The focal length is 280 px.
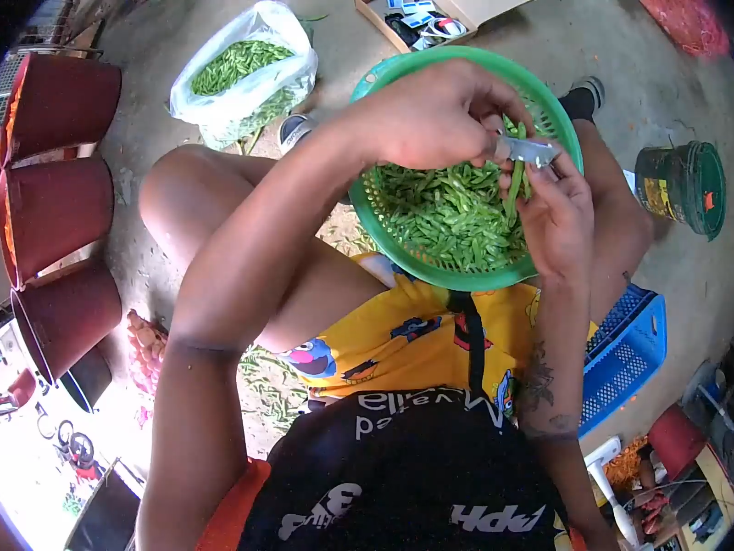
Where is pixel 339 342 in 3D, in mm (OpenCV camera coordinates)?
(-34, 81, 333)

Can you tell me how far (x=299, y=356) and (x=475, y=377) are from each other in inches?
9.08

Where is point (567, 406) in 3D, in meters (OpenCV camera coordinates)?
(0.244, 0.159, 0.252)

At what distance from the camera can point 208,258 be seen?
7.80 inches

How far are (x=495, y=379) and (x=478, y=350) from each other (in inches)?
2.03

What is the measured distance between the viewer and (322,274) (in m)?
0.351

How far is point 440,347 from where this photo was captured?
34.6 centimetres

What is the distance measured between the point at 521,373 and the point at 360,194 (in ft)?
1.016

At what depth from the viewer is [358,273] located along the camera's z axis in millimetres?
403

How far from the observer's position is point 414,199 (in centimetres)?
35.9

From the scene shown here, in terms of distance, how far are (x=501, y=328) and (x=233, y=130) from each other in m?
0.737

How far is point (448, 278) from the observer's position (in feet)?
1.101

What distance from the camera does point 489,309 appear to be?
0.406 metres

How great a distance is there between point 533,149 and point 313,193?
0.176 meters

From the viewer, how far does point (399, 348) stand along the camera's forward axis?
13.87 inches

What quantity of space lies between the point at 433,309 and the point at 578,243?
263 mm

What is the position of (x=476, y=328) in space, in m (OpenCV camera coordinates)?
(0.151, 0.073, 0.366)

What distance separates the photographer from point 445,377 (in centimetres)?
31.6
